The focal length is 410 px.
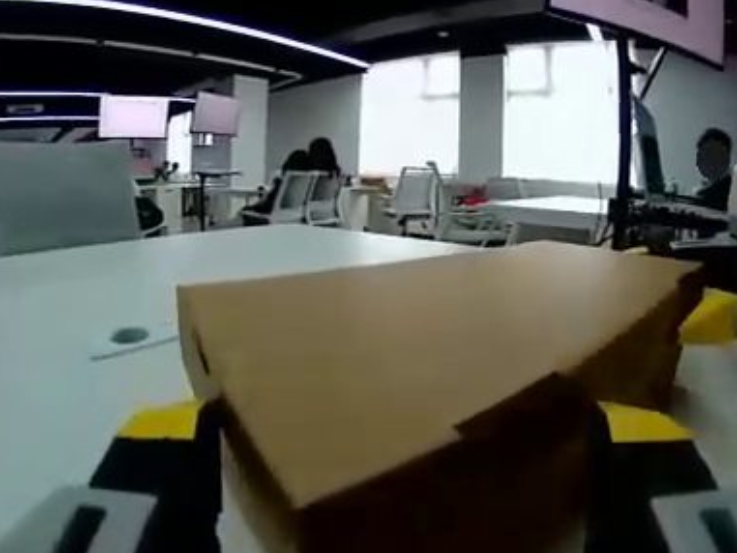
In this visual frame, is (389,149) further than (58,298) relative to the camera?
Yes

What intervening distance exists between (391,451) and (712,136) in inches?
116.08

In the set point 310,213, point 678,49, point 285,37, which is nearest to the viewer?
point 678,49

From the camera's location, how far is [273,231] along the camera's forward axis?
1.023m

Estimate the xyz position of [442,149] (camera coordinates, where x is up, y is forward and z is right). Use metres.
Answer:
(1.671, 5.154, 0.970)

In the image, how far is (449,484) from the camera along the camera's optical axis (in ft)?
0.270

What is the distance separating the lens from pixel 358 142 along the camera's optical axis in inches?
226.36

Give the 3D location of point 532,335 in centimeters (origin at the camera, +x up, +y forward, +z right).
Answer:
(-2.2, 13.4, 5.7)

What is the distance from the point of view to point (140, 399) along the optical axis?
0.242 m

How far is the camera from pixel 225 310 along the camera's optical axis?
0.520ft

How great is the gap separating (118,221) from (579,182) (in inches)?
182.36

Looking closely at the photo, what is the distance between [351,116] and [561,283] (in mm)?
5960

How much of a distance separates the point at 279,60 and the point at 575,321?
6.097 metres

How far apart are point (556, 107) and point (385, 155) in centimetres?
248.6

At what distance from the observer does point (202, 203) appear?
3548 millimetres

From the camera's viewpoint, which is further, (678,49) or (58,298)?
(678,49)

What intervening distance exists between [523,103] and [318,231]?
4.454m

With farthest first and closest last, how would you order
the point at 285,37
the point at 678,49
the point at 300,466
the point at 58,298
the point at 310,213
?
the point at 285,37 → the point at 310,213 → the point at 678,49 → the point at 58,298 → the point at 300,466

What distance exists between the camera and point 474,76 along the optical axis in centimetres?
467.2

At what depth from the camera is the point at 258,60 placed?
5.120m

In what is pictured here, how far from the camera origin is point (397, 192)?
418.1 cm

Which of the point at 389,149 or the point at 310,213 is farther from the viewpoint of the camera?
the point at 389,149

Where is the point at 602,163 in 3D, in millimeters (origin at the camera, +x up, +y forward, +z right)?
(1253, 4005, 2693)
